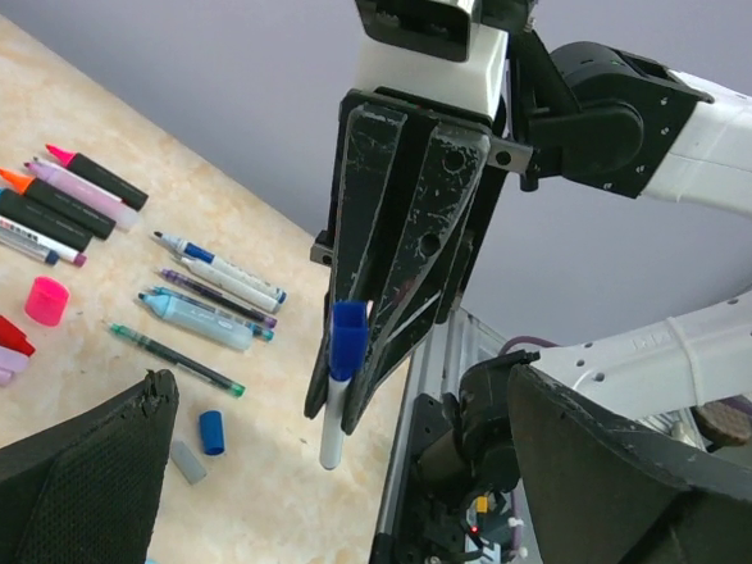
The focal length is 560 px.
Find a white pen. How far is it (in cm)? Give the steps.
Location: (206, 272)
Edge pixels: (181, 258), (276, 309)
Size in the image = √((276 − 181)² + (309 − 258)²) = 108 px
True size ≈ 10.2 cm
Depth = focal length × true size / size in the image = 560 × 10.2 / 108 = 52.9 cm
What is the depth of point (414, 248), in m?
0.219
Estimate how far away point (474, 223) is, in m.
0.248
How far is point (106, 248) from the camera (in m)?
0.486
